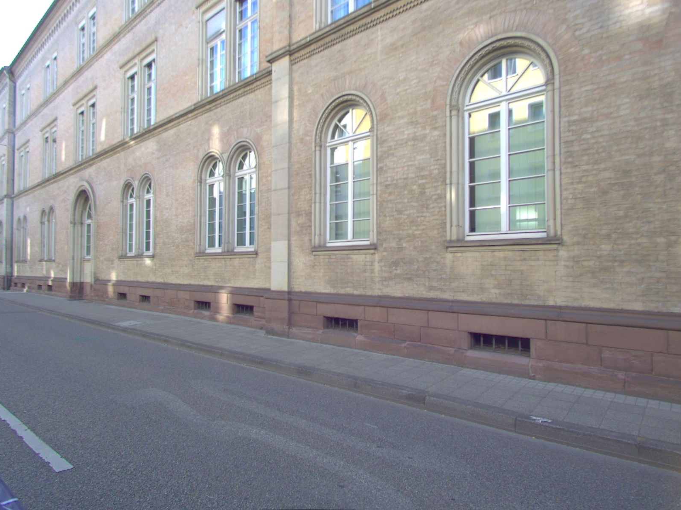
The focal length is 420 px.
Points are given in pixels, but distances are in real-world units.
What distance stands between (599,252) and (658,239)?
56 centimetres

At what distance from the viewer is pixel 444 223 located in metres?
6.65

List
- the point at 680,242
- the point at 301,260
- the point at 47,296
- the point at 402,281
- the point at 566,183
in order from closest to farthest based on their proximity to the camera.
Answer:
the point at 680,242, the point at 566,183, the point at 402,281, the point at 301,260, the point at 47,296

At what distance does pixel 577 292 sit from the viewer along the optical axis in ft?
18.0

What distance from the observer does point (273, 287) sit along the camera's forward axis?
29.6ft

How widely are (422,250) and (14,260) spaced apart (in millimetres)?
29096

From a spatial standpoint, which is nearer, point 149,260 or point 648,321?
point 648,321

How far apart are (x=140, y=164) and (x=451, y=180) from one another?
11.6 meters

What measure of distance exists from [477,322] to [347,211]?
11.9 feet

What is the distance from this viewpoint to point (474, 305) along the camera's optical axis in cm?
628

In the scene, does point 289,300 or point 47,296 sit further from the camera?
point 47,296

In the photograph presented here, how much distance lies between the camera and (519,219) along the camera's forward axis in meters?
6.68

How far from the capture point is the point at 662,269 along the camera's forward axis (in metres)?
4.98

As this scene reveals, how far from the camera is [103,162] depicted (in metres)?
16.4

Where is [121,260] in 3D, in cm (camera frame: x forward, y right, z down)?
(1503, -802, 21)

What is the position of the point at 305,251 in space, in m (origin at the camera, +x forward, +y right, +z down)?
(8.55, -0.71, -0.07)

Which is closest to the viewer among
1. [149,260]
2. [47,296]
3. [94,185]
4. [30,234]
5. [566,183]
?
[566,183]

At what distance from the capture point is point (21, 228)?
25.6 m

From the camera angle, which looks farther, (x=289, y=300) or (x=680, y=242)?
(x=289, y=300)

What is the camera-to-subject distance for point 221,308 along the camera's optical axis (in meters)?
10.7

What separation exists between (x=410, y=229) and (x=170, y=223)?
8605 mm

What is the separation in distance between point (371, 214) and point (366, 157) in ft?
3.59

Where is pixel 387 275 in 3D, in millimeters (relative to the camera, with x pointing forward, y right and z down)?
(7297, 783, 333)
